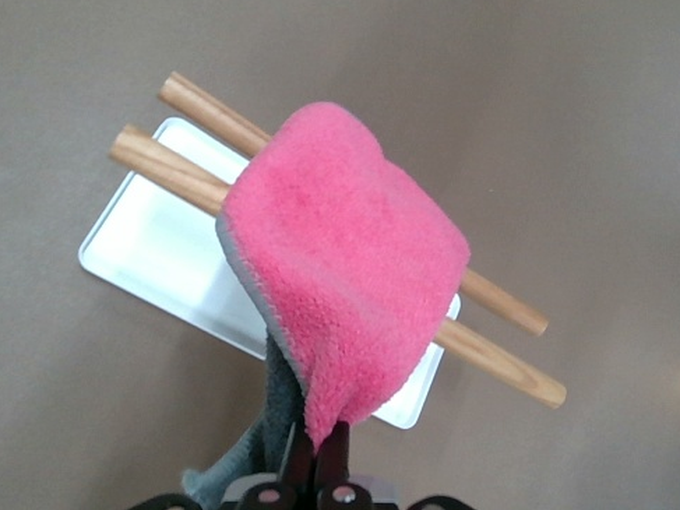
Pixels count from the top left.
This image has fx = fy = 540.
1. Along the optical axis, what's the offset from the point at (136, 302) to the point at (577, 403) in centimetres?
It's 13.3 cm farther away.
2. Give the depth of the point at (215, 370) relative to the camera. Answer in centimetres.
Roughly 32.6 cm from the viewpoint.
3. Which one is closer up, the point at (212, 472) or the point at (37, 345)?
I'd say the point at (212, 472).
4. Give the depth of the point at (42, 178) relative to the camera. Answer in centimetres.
Roughly 30.2 cm.
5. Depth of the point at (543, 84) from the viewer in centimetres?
Somewhere near 47.7 cm.
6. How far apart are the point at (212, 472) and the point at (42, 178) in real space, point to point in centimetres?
Somewhere around 21.6 cm.
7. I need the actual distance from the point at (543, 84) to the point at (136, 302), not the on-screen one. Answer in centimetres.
approx 38.6 cm
